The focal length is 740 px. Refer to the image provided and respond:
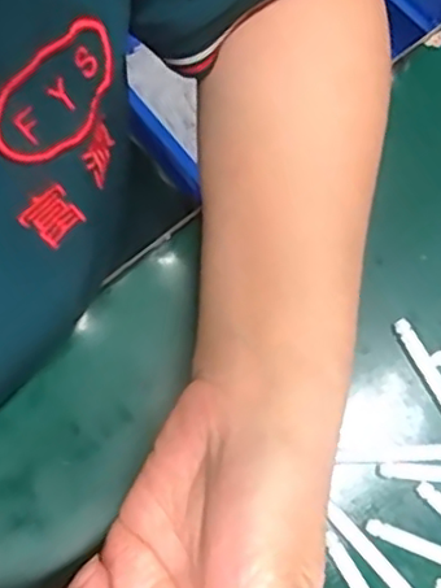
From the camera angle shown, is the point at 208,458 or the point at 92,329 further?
the point at 92,329

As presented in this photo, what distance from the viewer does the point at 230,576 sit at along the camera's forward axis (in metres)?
0.192

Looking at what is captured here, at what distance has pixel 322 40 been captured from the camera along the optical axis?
11.26 inches

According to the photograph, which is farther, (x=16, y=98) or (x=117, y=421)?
(x=117, y=421)

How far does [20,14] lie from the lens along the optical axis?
20.1cm

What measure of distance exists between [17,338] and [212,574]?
0.361 ft

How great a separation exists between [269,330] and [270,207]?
0.148 feet

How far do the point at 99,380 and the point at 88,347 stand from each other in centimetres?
1.5

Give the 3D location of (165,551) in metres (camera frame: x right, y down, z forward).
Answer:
(-0.018, 0.082, 0.230)

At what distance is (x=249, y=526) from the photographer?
7.62 inches

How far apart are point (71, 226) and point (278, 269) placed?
0.227 feet

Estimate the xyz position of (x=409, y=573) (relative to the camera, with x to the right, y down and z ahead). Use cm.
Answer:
(7.3, 10.7, 27.9)

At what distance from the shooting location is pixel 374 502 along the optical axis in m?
0.288

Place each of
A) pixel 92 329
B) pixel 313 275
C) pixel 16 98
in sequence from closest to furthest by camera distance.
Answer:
pixel 16 98
pixel 313 275
pixel 92 329

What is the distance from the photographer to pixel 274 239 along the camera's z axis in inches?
9.82

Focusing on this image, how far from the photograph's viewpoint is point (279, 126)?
0.270 metres

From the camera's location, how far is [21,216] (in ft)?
0.759

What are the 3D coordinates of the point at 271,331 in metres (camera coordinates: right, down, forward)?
(0.016, 0.012, 0.236)

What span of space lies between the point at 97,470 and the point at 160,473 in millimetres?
63

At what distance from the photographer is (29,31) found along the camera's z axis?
204 millimetres

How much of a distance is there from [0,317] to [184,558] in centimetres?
10.0

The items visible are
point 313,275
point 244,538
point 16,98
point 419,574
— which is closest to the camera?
point 244,538
